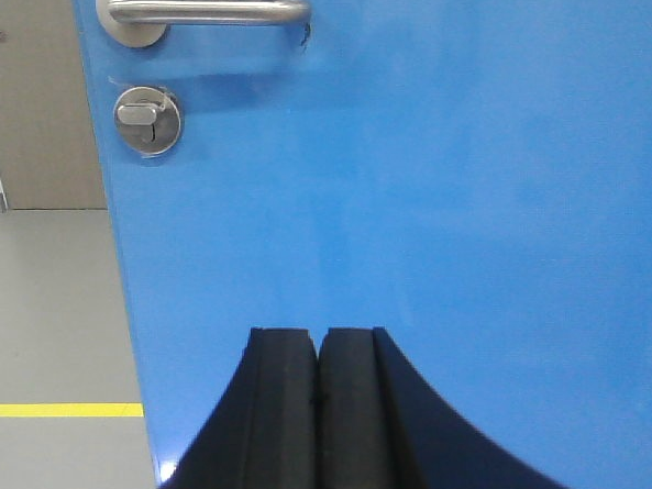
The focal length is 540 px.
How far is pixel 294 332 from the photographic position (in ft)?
0.368

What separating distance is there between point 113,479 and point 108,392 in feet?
1.179

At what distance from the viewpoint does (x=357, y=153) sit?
431mm

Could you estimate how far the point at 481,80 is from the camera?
0.410 meters

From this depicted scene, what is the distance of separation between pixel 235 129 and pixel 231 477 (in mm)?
374

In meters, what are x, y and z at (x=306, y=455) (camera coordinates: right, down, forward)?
(-0.003, 0.031, 0.081)

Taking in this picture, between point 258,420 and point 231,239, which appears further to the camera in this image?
point 231,239

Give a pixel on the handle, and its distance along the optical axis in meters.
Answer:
[202, 8], 0.332 meters

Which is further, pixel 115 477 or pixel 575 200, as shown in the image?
pixel 115 477

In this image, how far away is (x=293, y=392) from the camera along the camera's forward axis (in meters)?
0.093

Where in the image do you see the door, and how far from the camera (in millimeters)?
[428,177], 438 millimeters

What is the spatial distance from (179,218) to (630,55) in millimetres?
371

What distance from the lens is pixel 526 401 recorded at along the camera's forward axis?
0.526 m

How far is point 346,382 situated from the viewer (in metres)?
0.098

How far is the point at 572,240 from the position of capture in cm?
46.0

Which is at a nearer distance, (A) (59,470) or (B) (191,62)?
(B) (191,62)

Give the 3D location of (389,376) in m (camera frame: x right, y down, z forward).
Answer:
(0.011, 0.024, 0.098)

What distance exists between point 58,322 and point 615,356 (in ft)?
6.545

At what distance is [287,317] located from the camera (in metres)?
0.491
